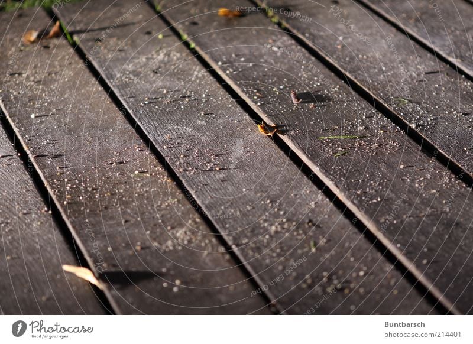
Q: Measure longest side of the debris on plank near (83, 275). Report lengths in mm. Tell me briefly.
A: The span of the debris on plank near (83, 275) along its longest direction is 45mm.
